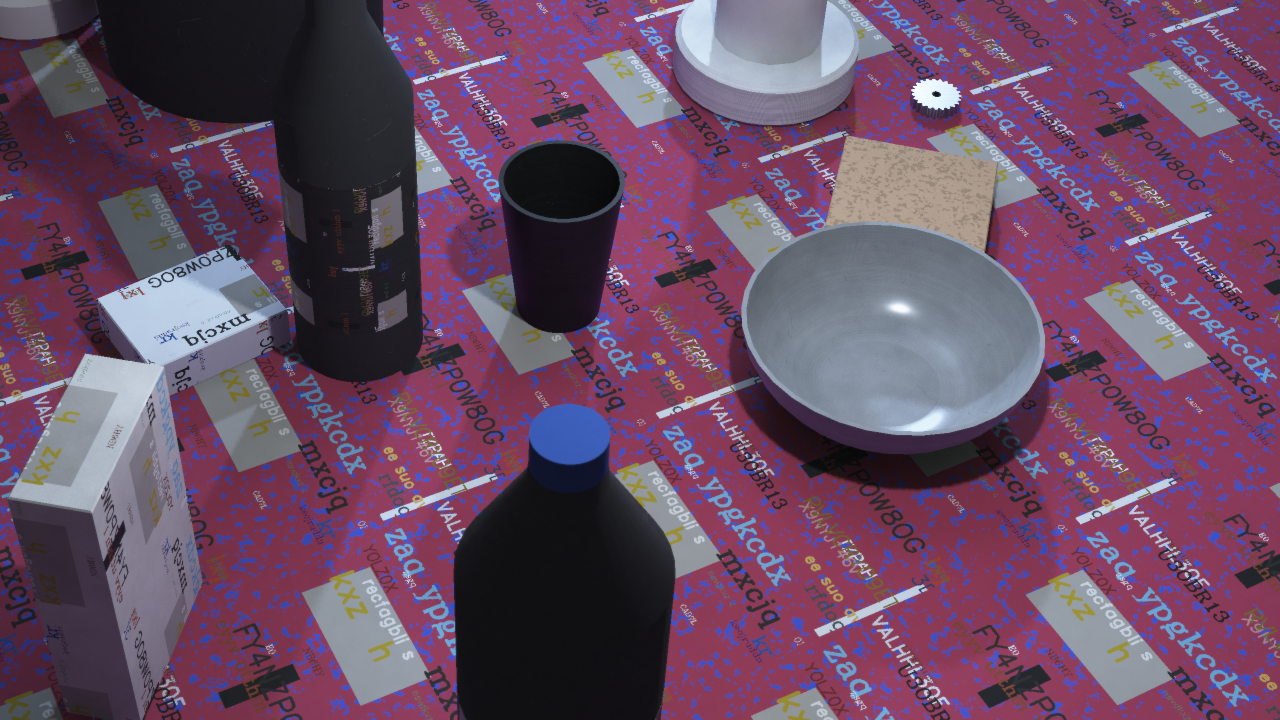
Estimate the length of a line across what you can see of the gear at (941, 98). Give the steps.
Physical size ≈ 3.4 cm
Edges: (911, 94), (960, 102)
Size in the image = √((960 − 911)² + (102 − 94)²) = 50 px
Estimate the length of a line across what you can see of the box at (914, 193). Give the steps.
Physical size ≈ 10.1 cm
Edges: (836, 181), (991, 206)
Size in the image = √((991 − 836)² + (206 − 181)²) = 157 px
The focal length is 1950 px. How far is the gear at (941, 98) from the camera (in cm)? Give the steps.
Depth = focal length × physical size ÷ size in the image = 1950 × 3.4 ÷ 50 = 132.6 cm
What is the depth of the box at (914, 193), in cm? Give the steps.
Depth = focal length × physical size ÷ size in the image = 1950 × 10.1 ÷ 157 = 125.4 cm
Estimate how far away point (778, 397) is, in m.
1.10
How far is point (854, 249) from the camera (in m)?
1.20
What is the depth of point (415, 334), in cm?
116.0
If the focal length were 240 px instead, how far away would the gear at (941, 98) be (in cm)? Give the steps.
Depth = focal length × physical size ÷ size in the image = 240 × 3.4 ÷ 50 = 16.3 cm
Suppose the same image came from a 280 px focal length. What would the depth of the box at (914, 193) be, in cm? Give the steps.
Depth = focal length × physical size ÷ size in the image = 280 × 10.1 ÷ 157 = 18.0 cm
